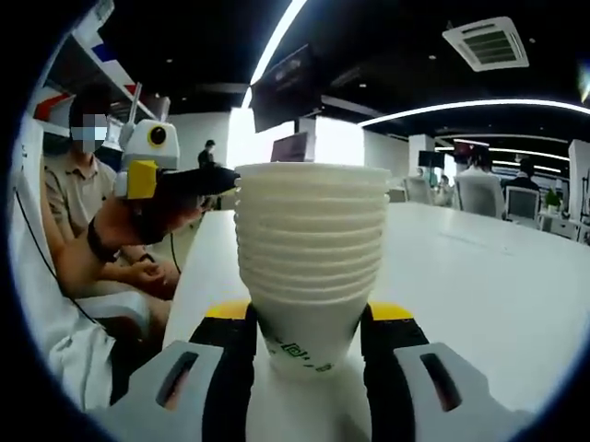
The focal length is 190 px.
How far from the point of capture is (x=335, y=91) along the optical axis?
143.73 inches

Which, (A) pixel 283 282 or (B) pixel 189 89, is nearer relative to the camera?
(A) pixel 283 282

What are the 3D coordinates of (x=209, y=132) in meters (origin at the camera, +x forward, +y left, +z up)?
(4.297, 2.467, 2.156)

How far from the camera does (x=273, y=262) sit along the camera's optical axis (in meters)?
0.074

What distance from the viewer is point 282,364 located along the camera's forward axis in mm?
94

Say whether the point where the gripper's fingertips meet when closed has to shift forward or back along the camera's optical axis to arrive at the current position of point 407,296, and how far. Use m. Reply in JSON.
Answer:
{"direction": "forward", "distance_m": 0.064}

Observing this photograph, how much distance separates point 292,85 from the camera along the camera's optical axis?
0.823 meters

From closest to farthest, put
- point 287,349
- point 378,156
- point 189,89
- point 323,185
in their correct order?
point 323,185 < point 287,349 < point 189,89 < point 378,156

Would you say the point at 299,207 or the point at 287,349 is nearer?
the point at 299,207

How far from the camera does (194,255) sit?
0.975ft

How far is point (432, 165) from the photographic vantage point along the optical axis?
3.288 meters

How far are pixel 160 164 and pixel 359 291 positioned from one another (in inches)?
9.82

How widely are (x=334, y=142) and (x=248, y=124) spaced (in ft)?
8.076

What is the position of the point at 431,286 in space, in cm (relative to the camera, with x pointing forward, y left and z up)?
(20.1, -16.4, -9.3)

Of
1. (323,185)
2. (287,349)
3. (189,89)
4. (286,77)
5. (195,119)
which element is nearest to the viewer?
(323,185)

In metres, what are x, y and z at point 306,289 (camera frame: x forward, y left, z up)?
(0.073, -0.001, -0.029)

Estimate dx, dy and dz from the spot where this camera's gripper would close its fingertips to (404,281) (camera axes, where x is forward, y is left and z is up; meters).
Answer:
(0.098, -0.121, -0.033)

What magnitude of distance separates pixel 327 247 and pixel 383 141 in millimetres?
6455

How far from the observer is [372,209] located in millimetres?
72

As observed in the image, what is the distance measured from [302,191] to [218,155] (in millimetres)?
5213

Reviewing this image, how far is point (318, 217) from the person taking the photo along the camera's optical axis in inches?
2.62

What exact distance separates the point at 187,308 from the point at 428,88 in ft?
14.517

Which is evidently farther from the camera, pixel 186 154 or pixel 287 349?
pixel 186 154

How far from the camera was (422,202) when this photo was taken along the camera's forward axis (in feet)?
6.185

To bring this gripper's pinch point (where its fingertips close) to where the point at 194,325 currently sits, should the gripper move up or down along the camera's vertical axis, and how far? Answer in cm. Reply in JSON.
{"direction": "down", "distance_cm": 4.7}

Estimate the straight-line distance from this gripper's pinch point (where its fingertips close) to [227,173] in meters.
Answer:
0.130

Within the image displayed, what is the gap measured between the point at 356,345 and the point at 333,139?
573.4 cm
